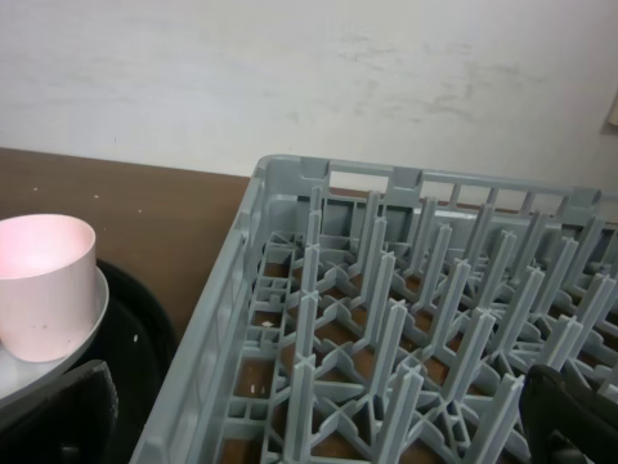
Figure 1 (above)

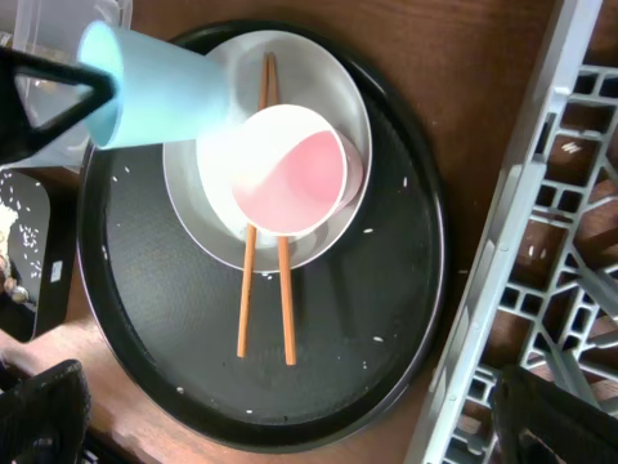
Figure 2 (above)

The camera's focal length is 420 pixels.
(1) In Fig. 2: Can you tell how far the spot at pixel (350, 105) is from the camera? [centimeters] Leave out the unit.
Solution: 30.6
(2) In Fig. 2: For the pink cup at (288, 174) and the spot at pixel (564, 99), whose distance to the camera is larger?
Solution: pink cup at (288, 174)
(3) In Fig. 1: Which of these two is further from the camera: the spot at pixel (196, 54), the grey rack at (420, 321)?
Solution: spot at pixel (196, 54)
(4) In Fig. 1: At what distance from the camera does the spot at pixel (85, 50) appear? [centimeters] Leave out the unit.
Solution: 56.7
